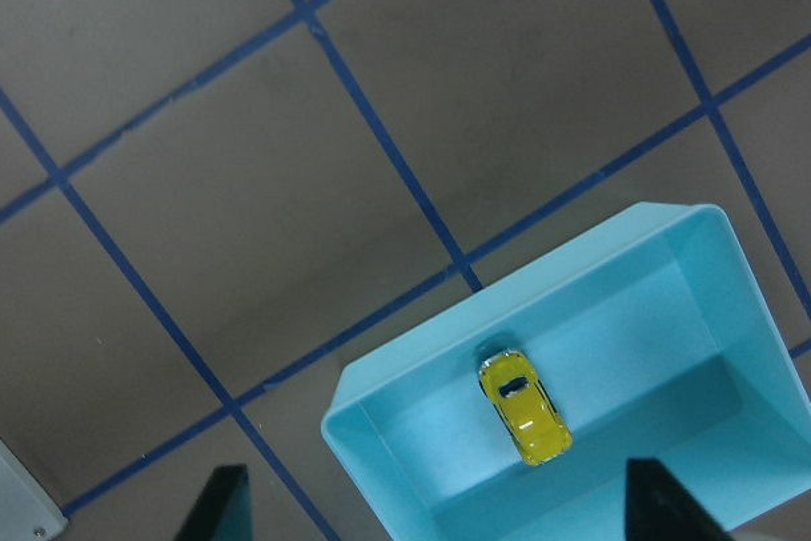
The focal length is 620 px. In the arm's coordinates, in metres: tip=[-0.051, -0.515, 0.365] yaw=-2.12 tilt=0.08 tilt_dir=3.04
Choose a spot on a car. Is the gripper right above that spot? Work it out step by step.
Car: at (510, 384)
Spot straight below the gripper: (388, 250)
Gap right in the image ≈ 0.100 m
Gap up in the image ≈ -0.112 m
Image right, in the arm's axes = (cos(yaw), sin(yaw)) = (cos(-2.12), sin(-2.12)) = (-0.522, -0.853)
Image up, in the arm's axes = (-sin(yaw), cos(yaw)) = (0.853, -0.522)
Move = gap right × image right + gap up × image up = 0.100 × (-0.522, -0.853) + (-0.112) × (0.853, -0.522) = (-0.148, -0.027) m
Goal = tip + move = (-0.051, -0.515) + (-0.148, -0.027) = (-0.199, -0.542) m
Distance to move = √((-0.148)² + (-0.027)²) = 0.150 m
Lined up (within 0.02 m)? 0.150 ≥ 0.02, so no
